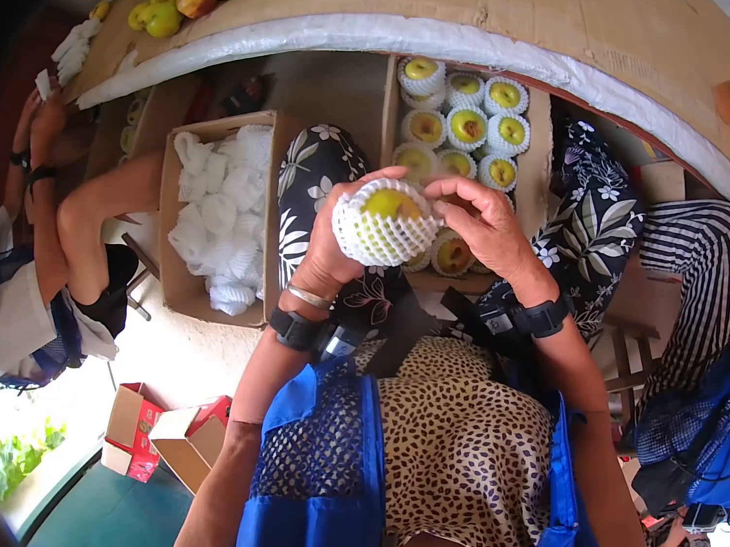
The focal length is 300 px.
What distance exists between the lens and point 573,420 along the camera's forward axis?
210 millimetres

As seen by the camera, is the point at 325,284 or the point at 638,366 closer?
the point at 325,284

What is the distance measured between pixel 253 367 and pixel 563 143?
1.834 feet

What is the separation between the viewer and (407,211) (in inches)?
10.05

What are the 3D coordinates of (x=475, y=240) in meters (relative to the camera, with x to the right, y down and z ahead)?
(0.096, -0.030, 0.249)

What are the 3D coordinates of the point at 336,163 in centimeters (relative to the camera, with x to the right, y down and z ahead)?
(-4.0, -14.6, 38.1)

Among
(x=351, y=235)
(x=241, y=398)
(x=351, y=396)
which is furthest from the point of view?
(x=241, y=398)

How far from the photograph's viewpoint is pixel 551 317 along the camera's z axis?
244 millimetres

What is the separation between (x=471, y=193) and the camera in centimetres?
25.6

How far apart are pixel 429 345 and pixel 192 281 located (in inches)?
21.87

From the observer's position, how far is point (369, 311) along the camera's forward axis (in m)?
0.385

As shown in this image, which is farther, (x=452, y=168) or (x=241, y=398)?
(x=452, y=168)

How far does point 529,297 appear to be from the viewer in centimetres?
25.7

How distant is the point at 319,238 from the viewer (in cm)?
27.6

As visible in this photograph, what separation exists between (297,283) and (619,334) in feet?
2.590

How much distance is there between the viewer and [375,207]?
0.834 feet

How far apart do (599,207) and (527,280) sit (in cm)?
19.5

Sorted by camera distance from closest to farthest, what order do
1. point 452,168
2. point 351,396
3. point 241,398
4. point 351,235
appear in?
1. point 351,396
2. point 351,235
3. point 241,398
4. point 452,168

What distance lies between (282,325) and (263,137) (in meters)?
0.392

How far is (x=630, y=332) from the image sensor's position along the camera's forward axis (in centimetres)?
56.4

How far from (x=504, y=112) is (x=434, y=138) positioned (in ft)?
0.462

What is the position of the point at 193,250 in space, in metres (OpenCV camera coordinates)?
(-0.360, -0.052, 0.554)

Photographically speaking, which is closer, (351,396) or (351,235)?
(351,396)
